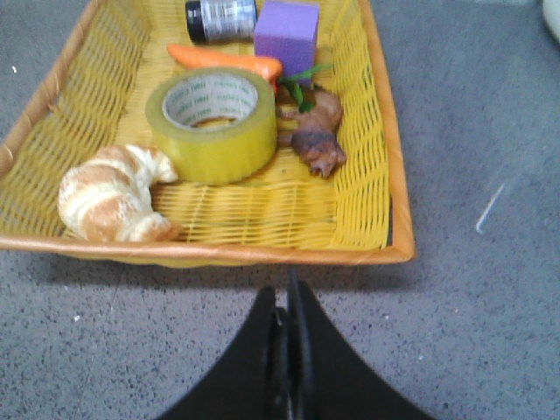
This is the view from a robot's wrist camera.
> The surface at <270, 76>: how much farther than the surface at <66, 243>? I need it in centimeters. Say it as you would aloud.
Seventeen centimetres
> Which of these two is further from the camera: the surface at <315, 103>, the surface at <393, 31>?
The surface at <393, 31>
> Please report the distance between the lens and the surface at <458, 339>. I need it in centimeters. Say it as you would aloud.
Thirty-one centimetres
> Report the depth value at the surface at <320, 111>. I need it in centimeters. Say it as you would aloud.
Forty centimetres
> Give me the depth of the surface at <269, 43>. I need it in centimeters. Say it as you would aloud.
Forty-three centimetres
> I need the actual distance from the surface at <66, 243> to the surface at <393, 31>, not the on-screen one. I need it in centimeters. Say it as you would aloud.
Fifty centimetres
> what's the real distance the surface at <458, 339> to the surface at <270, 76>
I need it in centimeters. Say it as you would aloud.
Twenty-eight centimetres
